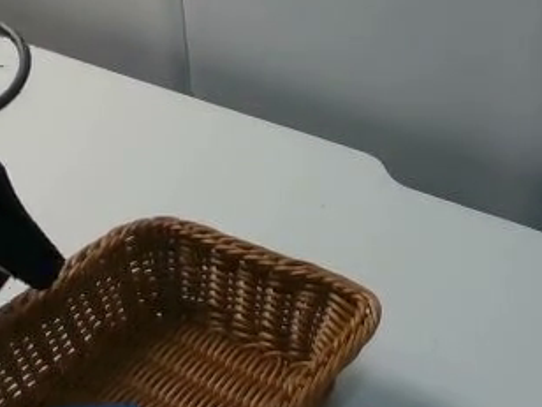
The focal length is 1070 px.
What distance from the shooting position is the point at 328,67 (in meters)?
0.974

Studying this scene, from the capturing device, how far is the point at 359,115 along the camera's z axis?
97.4 centimetres

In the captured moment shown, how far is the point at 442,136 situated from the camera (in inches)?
36.41

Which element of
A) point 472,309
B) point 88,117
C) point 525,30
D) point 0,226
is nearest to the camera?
point 0,226

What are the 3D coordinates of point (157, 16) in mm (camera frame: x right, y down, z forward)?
(-113, -184, 1092)

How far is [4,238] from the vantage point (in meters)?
0.559

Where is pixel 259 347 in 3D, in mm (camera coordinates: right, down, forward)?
(-7, 93, 683)

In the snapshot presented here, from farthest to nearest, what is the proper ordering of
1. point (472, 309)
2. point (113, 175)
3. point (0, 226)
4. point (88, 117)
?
1. point (88, 117)
2. point (113, 175)
3. point (472, 309)
4. point (0, 226)

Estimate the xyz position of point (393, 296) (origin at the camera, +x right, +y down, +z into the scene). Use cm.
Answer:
(8.6, 6.5, 75.0)

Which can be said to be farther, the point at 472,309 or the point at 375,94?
the point at 375,94

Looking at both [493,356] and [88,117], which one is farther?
[88,117]

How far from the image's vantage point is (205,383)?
65.5 cm

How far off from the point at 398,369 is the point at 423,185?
12.20 inches

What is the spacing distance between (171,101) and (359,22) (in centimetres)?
20.2

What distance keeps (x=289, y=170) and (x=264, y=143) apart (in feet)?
0.171

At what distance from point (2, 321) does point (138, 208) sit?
247mm

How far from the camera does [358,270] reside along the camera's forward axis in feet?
2.554

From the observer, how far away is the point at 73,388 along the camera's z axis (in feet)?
2.146

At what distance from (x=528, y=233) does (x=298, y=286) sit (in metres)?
0.240

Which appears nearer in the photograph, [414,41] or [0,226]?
[0,226]

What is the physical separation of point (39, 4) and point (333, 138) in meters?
0.397

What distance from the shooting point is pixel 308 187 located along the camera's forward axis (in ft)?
2.899

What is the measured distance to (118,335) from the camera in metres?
0.692
